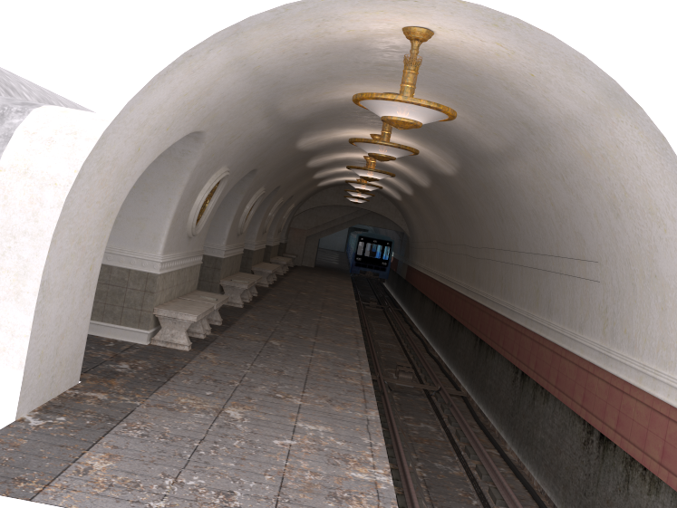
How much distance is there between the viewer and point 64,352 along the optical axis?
296 inches

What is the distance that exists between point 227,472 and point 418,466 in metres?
5.88

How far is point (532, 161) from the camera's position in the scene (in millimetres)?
10462

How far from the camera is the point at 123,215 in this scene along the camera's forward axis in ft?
35.5

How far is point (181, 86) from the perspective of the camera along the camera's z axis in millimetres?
7236

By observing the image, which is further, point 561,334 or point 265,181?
point 265,181

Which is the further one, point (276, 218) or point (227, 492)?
point (276, 218)

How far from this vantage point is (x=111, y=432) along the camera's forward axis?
6724 mm

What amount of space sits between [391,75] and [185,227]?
158 inches

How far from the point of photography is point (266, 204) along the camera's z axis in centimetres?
2252

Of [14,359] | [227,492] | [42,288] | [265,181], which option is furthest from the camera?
[265,181]

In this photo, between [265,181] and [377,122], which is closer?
[377,122]

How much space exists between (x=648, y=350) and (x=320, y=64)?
4647 mm

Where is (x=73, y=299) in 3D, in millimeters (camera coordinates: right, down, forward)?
(-2474, 423, 7481)

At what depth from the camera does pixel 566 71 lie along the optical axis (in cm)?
703

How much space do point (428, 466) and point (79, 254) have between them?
6.50 m

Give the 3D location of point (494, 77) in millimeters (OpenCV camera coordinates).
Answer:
(1644, -1865, 8462)

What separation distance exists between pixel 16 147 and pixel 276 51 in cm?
296

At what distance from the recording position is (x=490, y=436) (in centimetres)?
1360

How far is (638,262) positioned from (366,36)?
3.60 m

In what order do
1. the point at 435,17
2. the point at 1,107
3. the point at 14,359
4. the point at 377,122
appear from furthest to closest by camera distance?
the point at 377,122 > the point at 1,107 > the point at 14,359 > the point at 435,17

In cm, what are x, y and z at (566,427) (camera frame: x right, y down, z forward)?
(298, 227, 1061)

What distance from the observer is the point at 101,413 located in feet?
23.7
